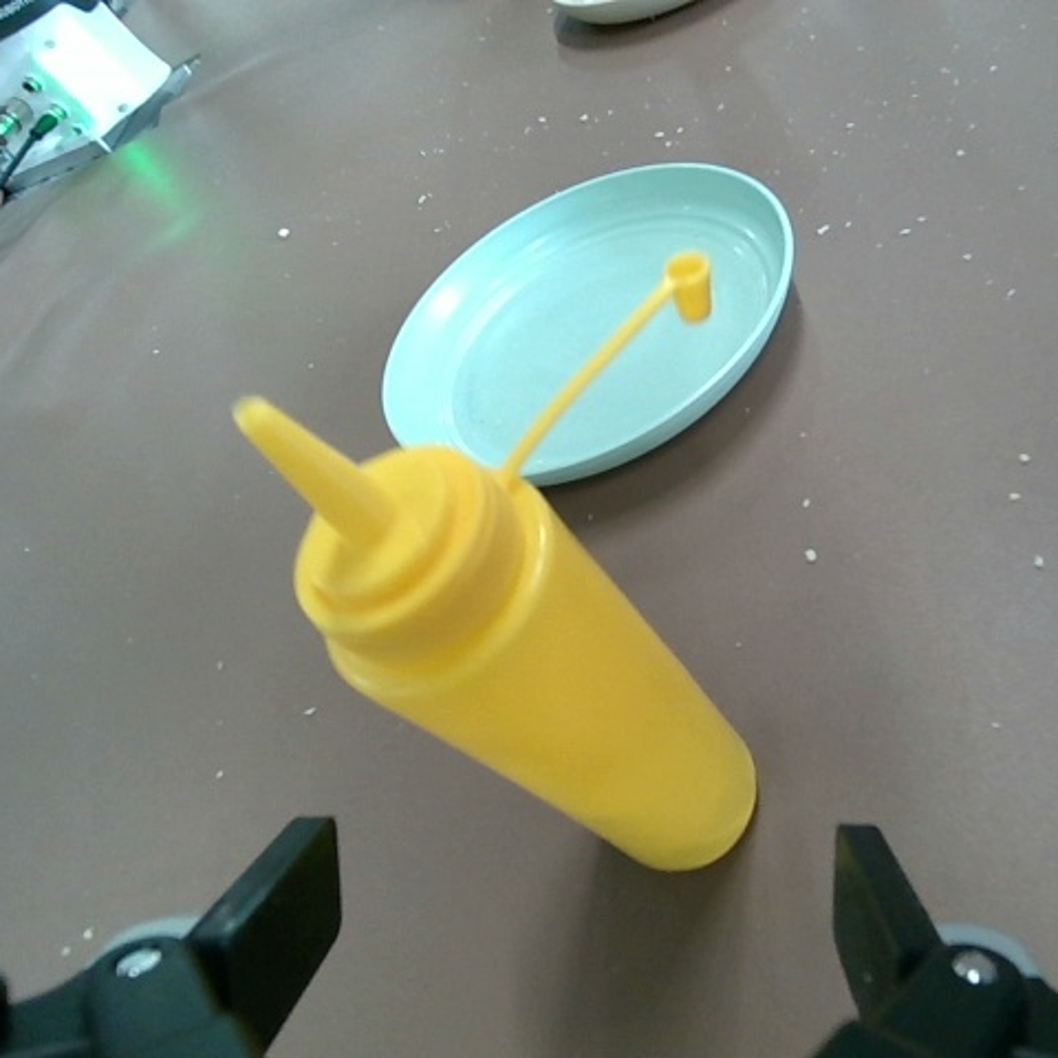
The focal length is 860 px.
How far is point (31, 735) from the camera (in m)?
0.392
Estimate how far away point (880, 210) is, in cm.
38.5
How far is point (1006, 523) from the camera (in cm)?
27.2
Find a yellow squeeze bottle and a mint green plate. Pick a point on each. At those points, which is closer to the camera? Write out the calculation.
Yellow squeeze bottle: pixel (516, 664), depth ≈ 14.3 cm
Mint green plate: pixel (583, 309), depth ≈ 41.5 cm
Comparison: 14.3 < 41.5
Closer: yellow squeeze bottle
